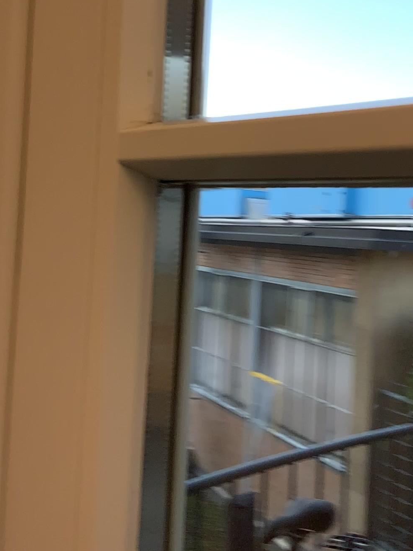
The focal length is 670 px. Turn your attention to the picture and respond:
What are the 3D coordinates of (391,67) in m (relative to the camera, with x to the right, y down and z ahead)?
(0.33, -0.36, 1.15)

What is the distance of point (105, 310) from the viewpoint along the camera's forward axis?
36cm

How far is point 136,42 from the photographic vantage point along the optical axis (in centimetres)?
35

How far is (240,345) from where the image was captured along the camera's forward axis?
2.76 ft

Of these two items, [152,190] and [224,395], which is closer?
[152,190]

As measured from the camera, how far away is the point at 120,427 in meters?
0.36

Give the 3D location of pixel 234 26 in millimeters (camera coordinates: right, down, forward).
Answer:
(34, -306, 804)

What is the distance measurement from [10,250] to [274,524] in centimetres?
65

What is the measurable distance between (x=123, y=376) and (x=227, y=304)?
0.46 meters

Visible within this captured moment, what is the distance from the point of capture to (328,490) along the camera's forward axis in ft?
3.58

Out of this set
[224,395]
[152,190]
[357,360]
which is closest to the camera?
[152,190]

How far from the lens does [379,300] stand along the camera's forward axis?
1173 millimetres

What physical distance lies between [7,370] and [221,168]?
199mm

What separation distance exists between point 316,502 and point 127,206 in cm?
78

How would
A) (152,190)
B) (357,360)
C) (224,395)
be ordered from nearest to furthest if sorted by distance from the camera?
(152,190)
(224,395)
(357,360)

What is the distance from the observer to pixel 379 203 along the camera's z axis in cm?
121

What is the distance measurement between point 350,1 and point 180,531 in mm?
866

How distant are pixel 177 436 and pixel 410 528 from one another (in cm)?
107

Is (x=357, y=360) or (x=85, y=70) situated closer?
(x=85, y=70)

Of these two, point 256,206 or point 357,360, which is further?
point 357,360

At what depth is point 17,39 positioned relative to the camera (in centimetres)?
40

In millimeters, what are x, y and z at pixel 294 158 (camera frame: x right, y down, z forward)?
(37, -50, 283)

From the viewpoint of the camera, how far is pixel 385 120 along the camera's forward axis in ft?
0.83
